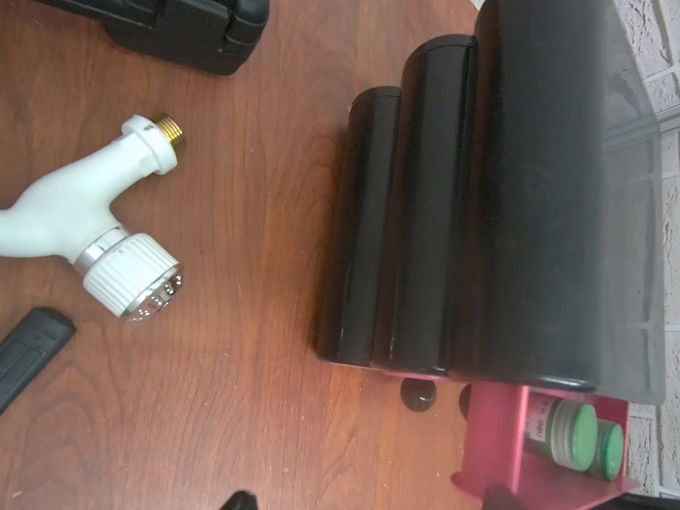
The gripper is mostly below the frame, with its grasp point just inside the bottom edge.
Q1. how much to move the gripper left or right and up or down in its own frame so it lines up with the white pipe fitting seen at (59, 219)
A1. Go 13.9 cm left and 5.1 cm up.

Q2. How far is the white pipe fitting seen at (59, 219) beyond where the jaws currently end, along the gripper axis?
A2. It's 8.9 cm.

